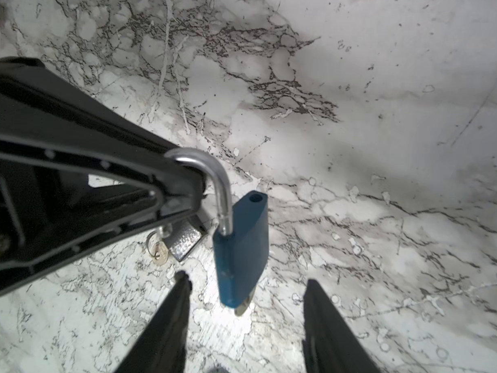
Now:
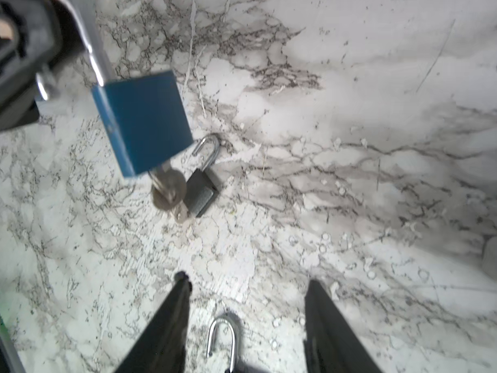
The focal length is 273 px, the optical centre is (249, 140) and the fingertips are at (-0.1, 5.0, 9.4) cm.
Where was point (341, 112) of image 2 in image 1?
[360, 155]
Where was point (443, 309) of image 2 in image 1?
out of view
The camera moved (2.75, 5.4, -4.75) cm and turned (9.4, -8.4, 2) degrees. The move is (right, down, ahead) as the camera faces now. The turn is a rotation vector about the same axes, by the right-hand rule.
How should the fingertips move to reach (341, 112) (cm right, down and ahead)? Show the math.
Same point in image 1: (360, 155)
Lens distortion: small
Without the rotation = (360, 155) rotated by (-9.4, 8.4, -2) degrees = (415, 199)
Parallax in y = 199 - 112 = 87 px
Pixels from centre = 199 - 140 = 59 px
Depth = (focal length * move down - pixels from centre * move ahead) / parallax = (273 * 5.4 - 59 * (-4.75)) / 87 = (1474.2 - (-280.25)) / 87 = 1754.45 / 87 = 20.2 cm
Right of the camera ≈ 6.8 cm
Down from the camera ≈ -1.9 cm
Offset = (right, down, depth) - fingertips = (6.8, -1.9, 20.2) - (-0.1, 5.0, 9.4) = (6.9, -6.9, 10.8) cm
Is that point where the fingertips would close? no
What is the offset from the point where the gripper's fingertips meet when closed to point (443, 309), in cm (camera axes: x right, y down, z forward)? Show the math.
Same point in image 1: out of view, so can't triangulate
Depth ≈ 15.4 cm
Right of the camera ≈ 11.0 cm
Down from the camera ≈ 9.0 cm
Offset = (right, down, depth) - fingertips = (11.0, 9.0, 15.4) - (-0.1, 5.0, 9.4) = (11.1, 4.0, 6.0) cm
Is that point where the fingertips would close? no
